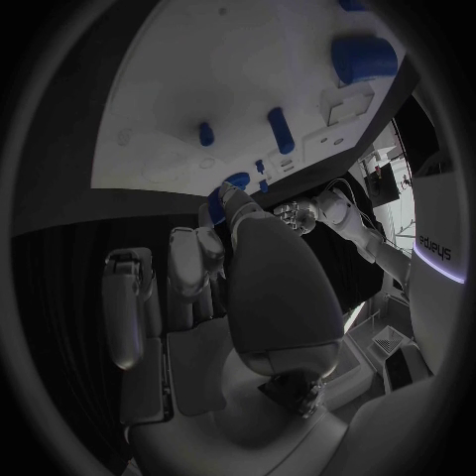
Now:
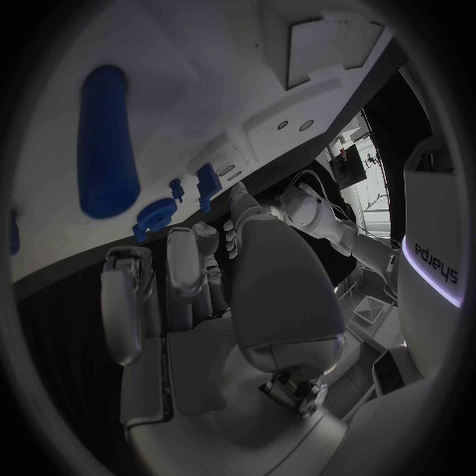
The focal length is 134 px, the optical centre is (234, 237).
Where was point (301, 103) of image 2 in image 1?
[335, 129]
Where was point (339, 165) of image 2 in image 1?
[374, 182]
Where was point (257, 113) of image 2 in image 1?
[311, 132]
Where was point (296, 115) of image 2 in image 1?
[331, 135]
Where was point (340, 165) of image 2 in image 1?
[375, 182]
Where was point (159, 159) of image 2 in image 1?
[260, 145]
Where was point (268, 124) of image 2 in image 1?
[315, 139]
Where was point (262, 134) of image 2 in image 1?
[311, 144]
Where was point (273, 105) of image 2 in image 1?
[319, 129]
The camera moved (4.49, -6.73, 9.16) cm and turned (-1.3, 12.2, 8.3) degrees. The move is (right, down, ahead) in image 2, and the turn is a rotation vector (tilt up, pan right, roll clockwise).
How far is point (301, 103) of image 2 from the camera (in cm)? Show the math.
In image 1: (335, 129)
Lens distortion: too large to triangulate
Depth by eye ≈ 9.5 cm
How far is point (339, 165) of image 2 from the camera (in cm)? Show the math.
In image 1: (374, 182)
Lens distortion: too large to triangulate
Depth by eye ≈ 120.1 cm
